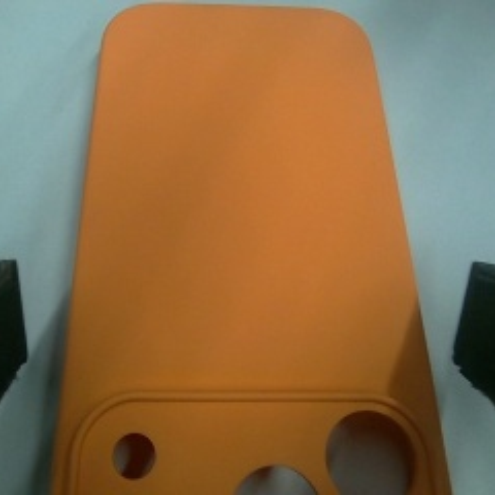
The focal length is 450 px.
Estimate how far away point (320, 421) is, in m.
0.084
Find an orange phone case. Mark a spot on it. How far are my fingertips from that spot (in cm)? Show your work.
Where the fingertips would meet: at (238, 277), depth ≈ 11.4 cm
Orange phone case: at (246, 337), depth ≈ 9.2 cm
Forward = object depth - fingertip depth = 9.2 - 11.4 = -2.2 cm
Right of the fingertips ≈ 0.0 cm
Down from the fingertips ≈ 1.1 cm
Distance = √(forward² + right² + down²) = √((-2.2)² + 0.0² + 1.1²) = 2.5 cm
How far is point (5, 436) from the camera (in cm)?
9.5
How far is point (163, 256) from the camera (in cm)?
9.8
